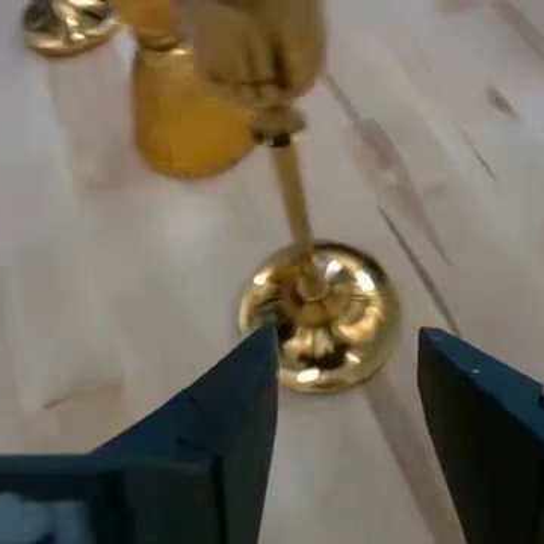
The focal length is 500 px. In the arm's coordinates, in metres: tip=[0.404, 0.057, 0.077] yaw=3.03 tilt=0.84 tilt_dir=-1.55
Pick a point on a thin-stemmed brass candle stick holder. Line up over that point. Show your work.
Thin-stemmed brass candle stick holder: pixel (313, 309)
Going straight down, the gripper lands at: (375, 427)
Error right in the picture ≈ -0.023 m
Error up in the picture ≈ 0.047 m
Picture right, in the arm's axes = (cos(yaw), sin(yaw)) = (cos(3.03), sin(3.03)) = (-0.994, 0.111)
Picture up, in the arm's axes = (-sin(yaw), cos(yaw)) = (-0.111, -0.994)
Move = error right * picture right + error up * picture up = -0.023 * (-0.994, 0.111) + 0.047 * (-0.111, -0.994) = (0.018, -0.049) m
Goal = tip + move = (0.404, 0.057) + (0.018, -0.049) = (0.422, 0.008) m
Distance to move = sqrt(0.018^2 + (-0.049)^2) = 0.052 m
Lined up to begin with (within 0.02 m)? 0.052 >= 0.02, so no
